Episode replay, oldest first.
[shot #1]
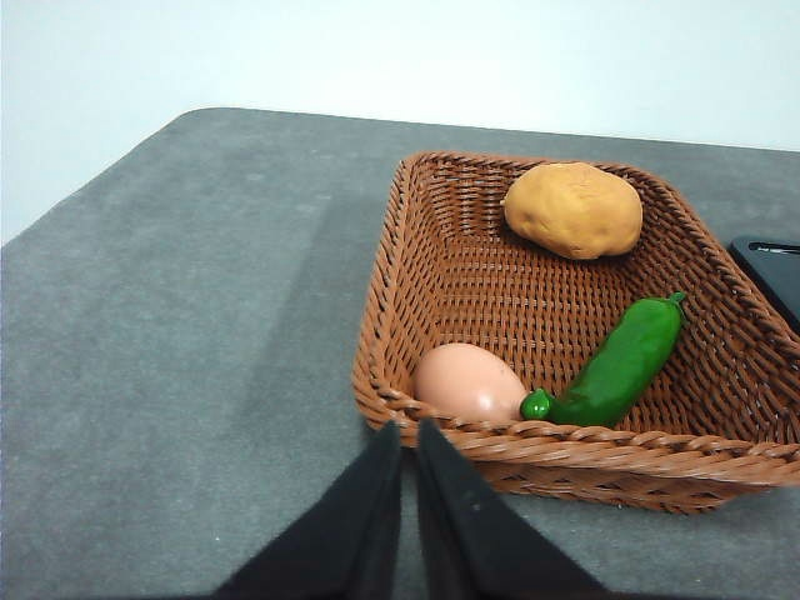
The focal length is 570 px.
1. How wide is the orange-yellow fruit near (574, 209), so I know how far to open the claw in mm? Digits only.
63
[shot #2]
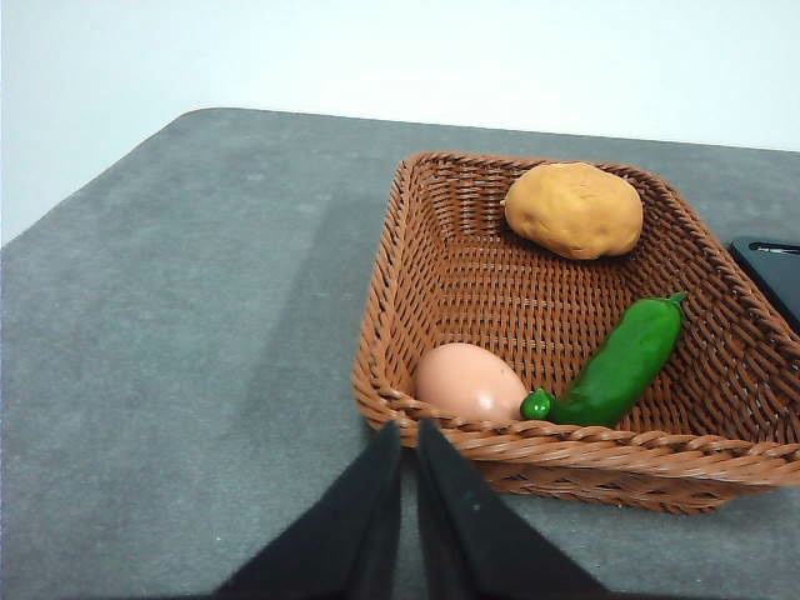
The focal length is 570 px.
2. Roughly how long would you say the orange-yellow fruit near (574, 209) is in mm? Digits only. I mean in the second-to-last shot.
92
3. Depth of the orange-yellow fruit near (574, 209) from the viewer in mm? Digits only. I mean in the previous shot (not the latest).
370
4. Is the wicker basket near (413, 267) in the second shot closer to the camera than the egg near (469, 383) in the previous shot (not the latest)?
no
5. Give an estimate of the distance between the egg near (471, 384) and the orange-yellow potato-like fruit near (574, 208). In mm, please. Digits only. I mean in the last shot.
180
